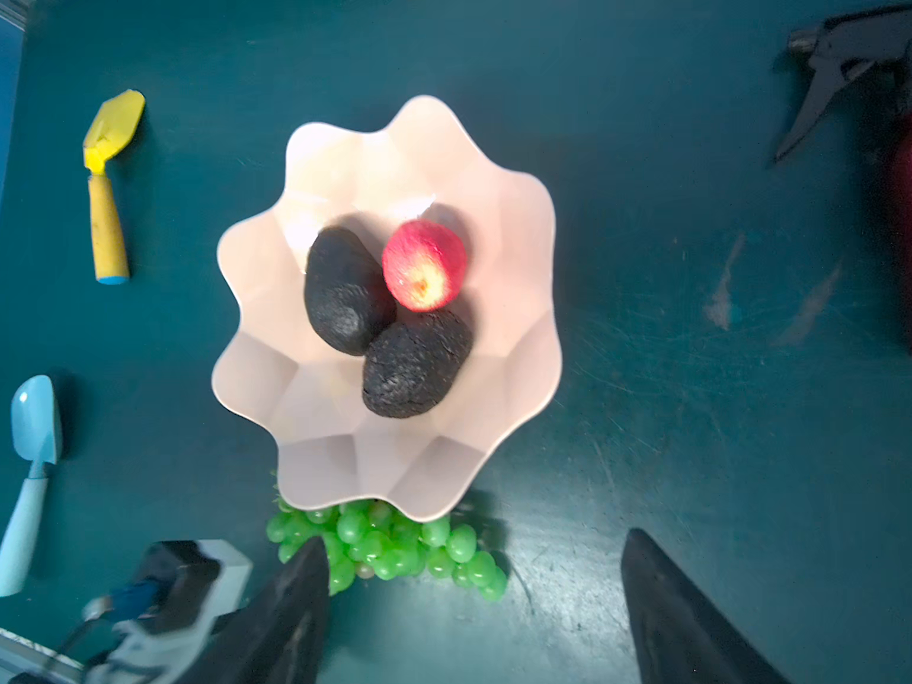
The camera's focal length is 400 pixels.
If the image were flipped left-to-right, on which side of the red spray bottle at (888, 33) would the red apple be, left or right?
Right
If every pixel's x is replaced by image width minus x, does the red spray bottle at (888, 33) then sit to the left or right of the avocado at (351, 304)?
Left
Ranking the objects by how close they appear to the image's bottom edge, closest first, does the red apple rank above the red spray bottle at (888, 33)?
Yes
